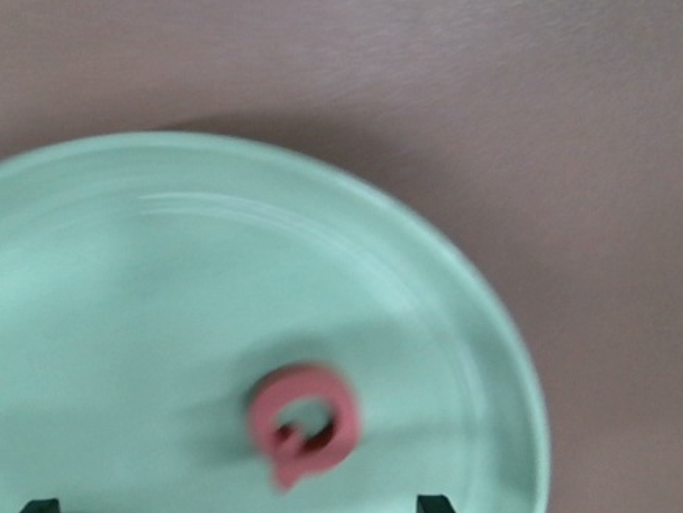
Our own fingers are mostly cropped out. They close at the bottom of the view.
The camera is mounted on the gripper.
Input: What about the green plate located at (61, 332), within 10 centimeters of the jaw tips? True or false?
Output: True.
